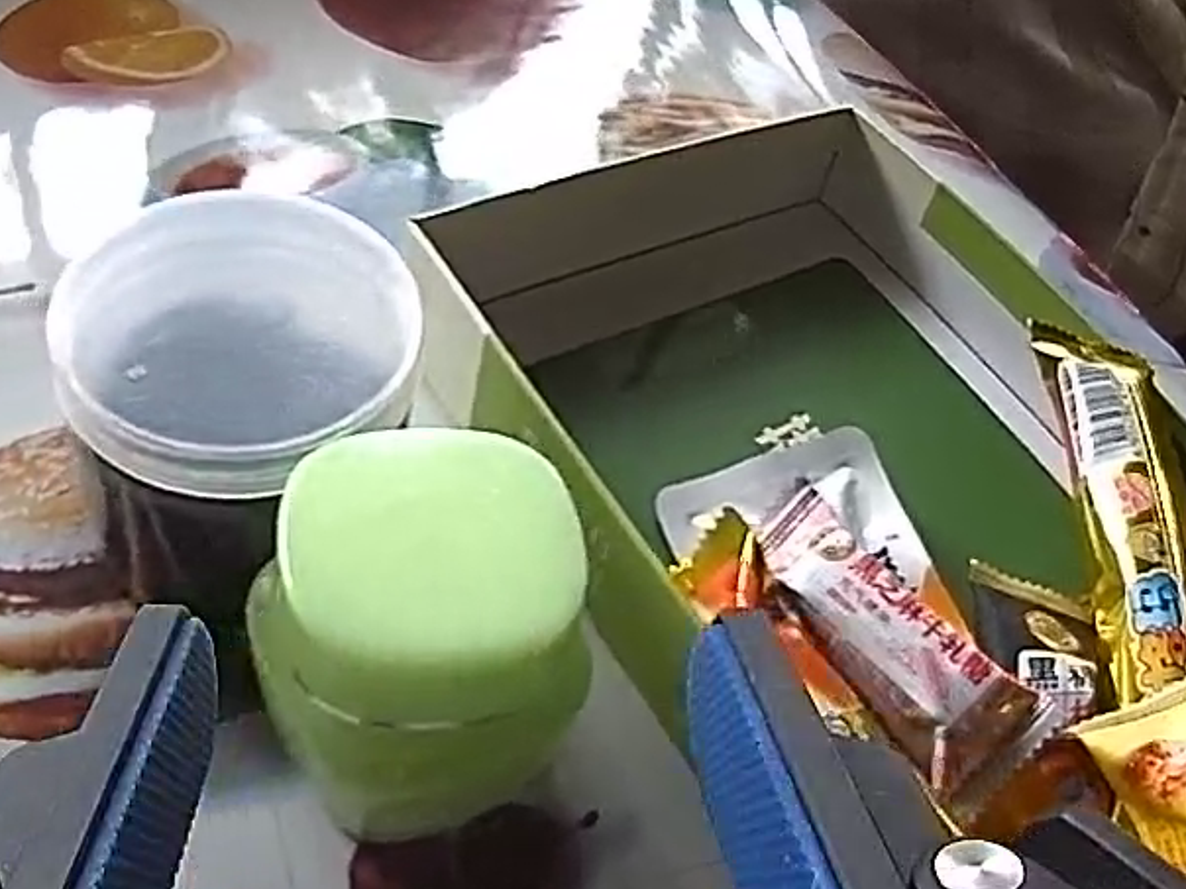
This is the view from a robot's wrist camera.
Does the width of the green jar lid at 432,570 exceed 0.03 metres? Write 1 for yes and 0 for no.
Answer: 1
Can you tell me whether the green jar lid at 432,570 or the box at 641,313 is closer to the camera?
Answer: the green jar lid
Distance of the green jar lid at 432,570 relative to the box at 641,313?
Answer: 0.147 metres
